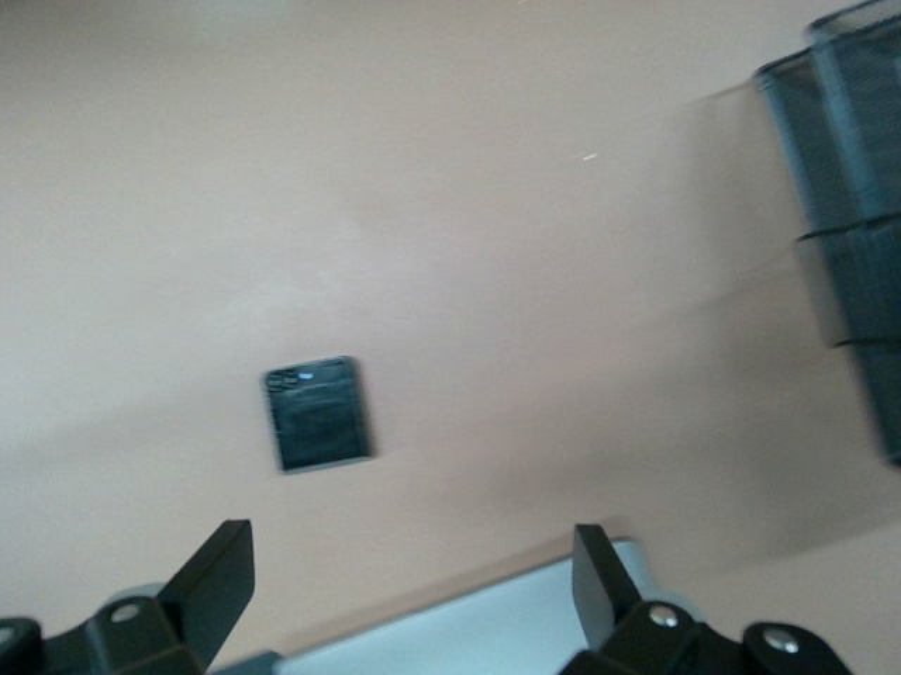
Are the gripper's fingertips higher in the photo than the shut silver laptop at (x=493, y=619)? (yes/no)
Yes.
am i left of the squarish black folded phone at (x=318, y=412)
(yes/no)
No
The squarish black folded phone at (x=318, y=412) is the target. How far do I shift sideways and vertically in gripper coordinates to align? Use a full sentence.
Aligning the claw with the squarish black folded phone at (x=318, y=412) in the tool frame takes 9.5 cm left and 3.1 cm down.
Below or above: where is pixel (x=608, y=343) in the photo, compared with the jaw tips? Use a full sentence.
Pixel (x=608, y=343) appears above the jaw tips in the photo.
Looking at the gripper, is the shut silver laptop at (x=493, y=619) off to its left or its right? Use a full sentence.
Measured against the claw, the shut silver laptop at (x=493, y=619) lies right.
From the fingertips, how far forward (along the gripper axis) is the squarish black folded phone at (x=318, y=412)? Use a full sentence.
The squarish black folded phone at (x=318, y=412) lies ahead of the gripper tips, along the gripper axis, by 27.3 cm.
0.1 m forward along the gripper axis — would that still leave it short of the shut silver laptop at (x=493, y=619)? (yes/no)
Yes
